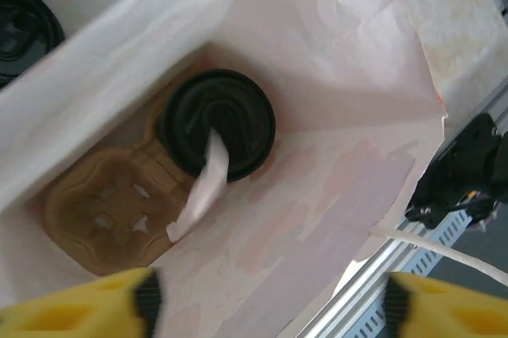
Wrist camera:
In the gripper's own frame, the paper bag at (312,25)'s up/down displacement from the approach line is 6.0 cm up.
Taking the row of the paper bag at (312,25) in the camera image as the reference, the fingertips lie below it.
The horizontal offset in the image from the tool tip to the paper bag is 2.1 cm right.
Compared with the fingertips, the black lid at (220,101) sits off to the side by 3.8 cm left.
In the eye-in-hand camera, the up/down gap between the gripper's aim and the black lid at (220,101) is 0.4 cm up.
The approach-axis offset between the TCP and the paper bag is 11.9 cm.
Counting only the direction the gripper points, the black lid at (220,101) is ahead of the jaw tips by 17.4 cm.
